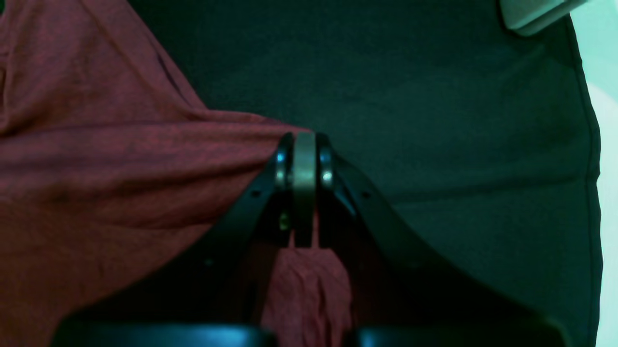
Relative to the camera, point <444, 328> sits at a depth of 0.04 m.
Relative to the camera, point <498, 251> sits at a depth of 0.19 m.
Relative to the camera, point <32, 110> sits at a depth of 0.15 m.
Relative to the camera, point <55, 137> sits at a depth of 0.15 m.
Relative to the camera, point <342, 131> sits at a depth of 0.18 m.
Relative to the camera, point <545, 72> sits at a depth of 0.21 m.
